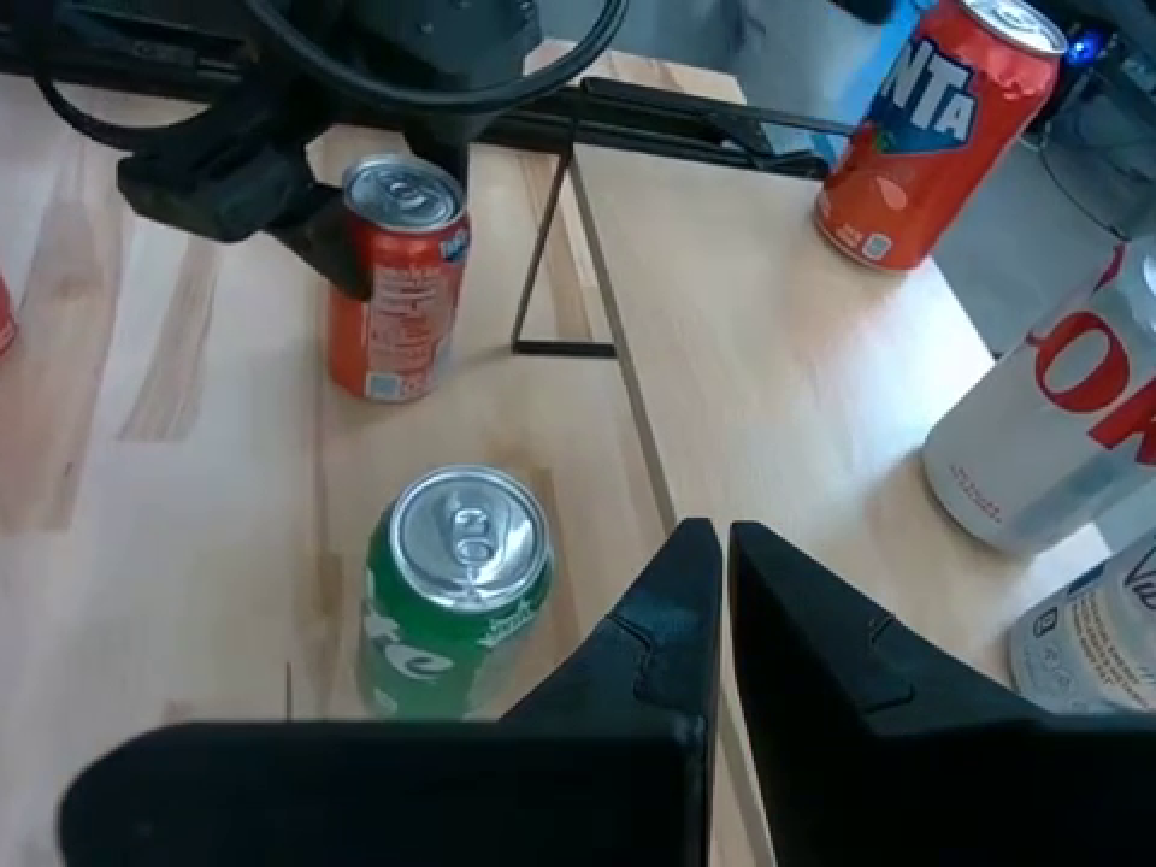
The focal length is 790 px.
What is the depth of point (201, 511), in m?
0.36
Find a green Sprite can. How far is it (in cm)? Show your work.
Position in the image: (458, 564)
Opposite edges: (367, 585), (542, 602)
Size in the image = √((542 − 367)² + (602 − 585)²) = 176 px
Physical size ≈ 5.7 cm
Depth = focal length × physical size ÷ size in the image = 790 × 5.7 ÷ 176 = 25.6 cm
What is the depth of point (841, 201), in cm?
38.2
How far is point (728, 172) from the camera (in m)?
0.41
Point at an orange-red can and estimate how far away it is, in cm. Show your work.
Position in the image: (966, 87)
Opposite edges: (876, 93), (995, 163)
Size in the image = √((995 − 876)² + (163 − 93)²) = 138 px
Physical size ≈ 6.1 cm
Depth = focal length × physical size ÷ size in the image = 790 × 6.1 ÷ 138 = 34.9 cm
